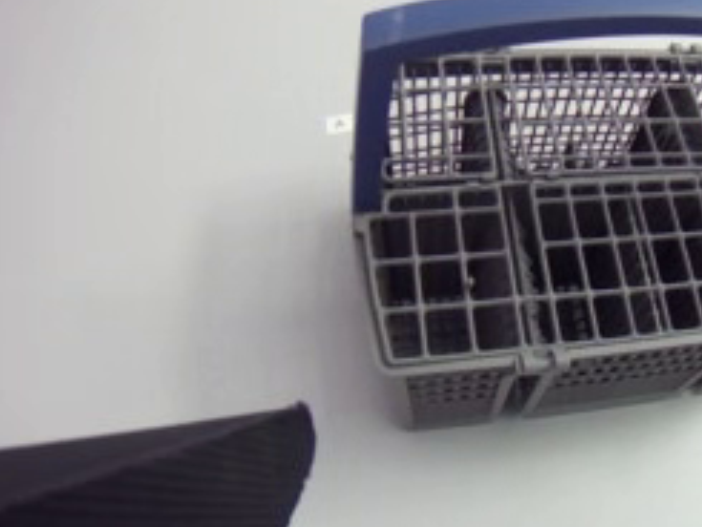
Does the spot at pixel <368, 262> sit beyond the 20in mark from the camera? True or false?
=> false
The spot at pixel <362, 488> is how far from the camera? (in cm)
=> I'd say 32.2cm.
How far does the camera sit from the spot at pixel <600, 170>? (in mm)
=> Around 251mm.
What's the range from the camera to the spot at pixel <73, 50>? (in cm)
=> Estimated at 49.4cm.
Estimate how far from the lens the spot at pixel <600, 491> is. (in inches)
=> About 12.0in.
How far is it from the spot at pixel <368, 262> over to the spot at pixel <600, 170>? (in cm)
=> They're about 10.3cm apart.
